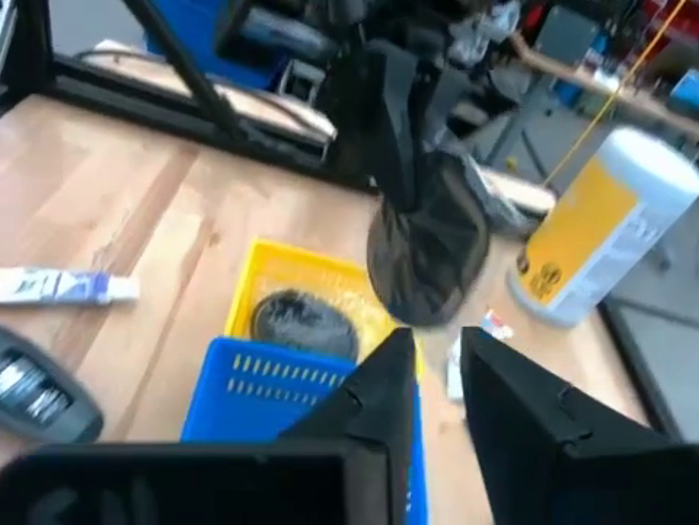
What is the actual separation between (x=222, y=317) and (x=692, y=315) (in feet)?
9.087

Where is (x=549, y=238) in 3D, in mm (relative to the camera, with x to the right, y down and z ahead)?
(229, -27, 518)

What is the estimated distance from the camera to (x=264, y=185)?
1.854ft

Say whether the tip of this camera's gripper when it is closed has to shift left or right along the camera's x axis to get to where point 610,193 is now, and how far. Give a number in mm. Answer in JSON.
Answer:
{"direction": "right", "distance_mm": 241}

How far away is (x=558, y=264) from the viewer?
509 mm

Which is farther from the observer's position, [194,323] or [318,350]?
[194,323]

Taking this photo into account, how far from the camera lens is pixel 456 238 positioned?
21.2 centimetres

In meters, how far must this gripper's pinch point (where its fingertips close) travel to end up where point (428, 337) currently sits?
0.374

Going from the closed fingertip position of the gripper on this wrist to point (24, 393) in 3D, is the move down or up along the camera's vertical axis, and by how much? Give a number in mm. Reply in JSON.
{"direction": "down", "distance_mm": 58}

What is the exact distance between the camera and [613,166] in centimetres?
44.2

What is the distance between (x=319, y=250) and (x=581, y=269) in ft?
0.940

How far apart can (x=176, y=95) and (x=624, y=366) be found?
0.638 meters

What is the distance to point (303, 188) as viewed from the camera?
0.586 m

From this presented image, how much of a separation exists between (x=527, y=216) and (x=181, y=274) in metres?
0.498

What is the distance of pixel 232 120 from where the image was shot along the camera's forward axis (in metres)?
0.568

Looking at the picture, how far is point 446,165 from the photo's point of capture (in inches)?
8.76

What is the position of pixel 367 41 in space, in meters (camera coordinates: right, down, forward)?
(0.009, -0.106, 0.226)

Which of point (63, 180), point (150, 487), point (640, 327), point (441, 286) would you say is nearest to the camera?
point (150, 487)

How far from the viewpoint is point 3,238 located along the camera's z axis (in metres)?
0.406

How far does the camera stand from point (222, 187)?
53.9cm

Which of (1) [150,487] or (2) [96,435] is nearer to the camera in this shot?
(1) [150,487]

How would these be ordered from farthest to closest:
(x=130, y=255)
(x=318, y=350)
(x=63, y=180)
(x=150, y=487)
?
(x=63, y=180)
(x=130, y=255)
(x=318, y=350)
(x=150, y=487)

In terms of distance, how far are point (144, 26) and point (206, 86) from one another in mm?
78

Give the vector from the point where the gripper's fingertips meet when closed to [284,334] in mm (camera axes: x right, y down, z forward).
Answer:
(-70, 38, 268)

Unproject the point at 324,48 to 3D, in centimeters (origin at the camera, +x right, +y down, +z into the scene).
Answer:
(-1.2, -10.4, 23.1)

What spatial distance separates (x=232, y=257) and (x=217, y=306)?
0.064m
